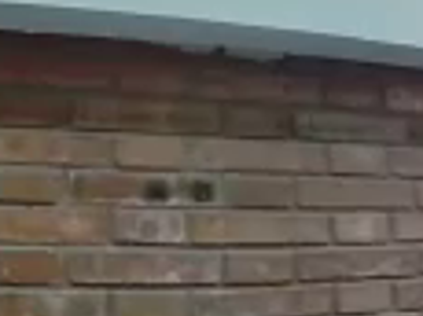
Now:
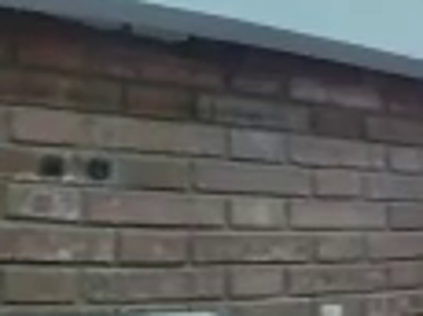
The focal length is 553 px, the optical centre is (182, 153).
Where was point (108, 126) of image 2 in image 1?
[210, 148]
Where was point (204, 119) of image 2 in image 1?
[303, 136]
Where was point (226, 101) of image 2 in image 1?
[324, 116]
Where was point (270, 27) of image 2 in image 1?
[365, 40]
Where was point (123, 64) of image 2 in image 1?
[220, 86]
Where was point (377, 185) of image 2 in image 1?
out of view
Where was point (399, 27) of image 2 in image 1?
out of view
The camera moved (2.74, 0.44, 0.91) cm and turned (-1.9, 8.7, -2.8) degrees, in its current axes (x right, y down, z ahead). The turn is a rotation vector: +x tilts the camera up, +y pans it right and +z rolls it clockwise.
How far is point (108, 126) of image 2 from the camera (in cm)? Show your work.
In image 1: (210, 148)
Lens distortion: small
With the camera's turn undone = (210, 148) rotated by (1.9, -8.7, 2.8) degrees = (126, 129)
Shift in x = 126 - 108 = 18 px
Pixels from centre = 126 - 182 = -56 px
Depth = (focal length * move right - pixels from centre * move ahead) / shift = (553 * 2.74 - (-56) * 0.91) / 18 = (1515.22 - (-50.96)) / 18 = 1566.18 / 18 = 87.0 cm
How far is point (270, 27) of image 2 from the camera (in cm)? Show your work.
In image 1: (365, 40)
Lens distortion: too large to triangulate
Depth by eye: about 84.6 cm
